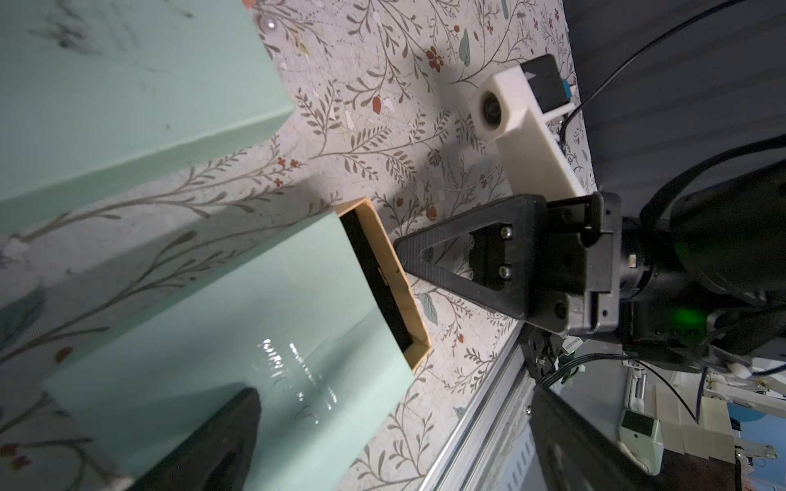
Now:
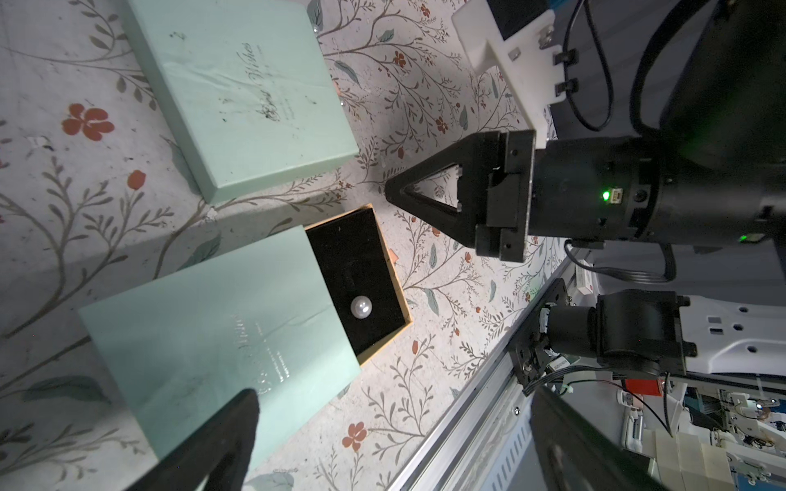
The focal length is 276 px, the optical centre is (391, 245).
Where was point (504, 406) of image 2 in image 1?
[514, 408]
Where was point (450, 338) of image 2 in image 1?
[452, 348]
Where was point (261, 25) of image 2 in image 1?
out of view
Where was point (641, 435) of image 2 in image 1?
[643, 394]
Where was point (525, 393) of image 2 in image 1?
[537, 387]
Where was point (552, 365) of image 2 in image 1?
[565, 348]
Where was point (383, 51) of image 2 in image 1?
out of view
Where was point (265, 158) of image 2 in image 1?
[72, 139]
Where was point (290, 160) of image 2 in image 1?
[139, 138]
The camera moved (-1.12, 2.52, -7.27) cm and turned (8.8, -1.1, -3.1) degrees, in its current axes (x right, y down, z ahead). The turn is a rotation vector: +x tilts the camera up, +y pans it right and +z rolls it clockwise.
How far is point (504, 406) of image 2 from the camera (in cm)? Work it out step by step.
Match in image 1: (514, 408)
Lens distortion: small, but non-square pixels can throw off triangulation
Estimated depth ~ 32.4 cm
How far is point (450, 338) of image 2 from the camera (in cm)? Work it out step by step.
Match in image 1: (452, 348)
Lens distortion: small
Corrected for the turn = (452, 348) rotated by (-8.8, 1.1, 3.1) degrees = (455, 404)
Disparity in y = 404 - 338 = 66 px
Pixels from centre = 404 - 245 = 159 px
Depth = (focal length * move down - pixels from centre * move ahead) / disparity = (276 * 2.52 - 159 * (-7.27)) / 66 = (695.52 - (-1155.93)) / 66 = 1851.45 / 66 = 28.1 cm
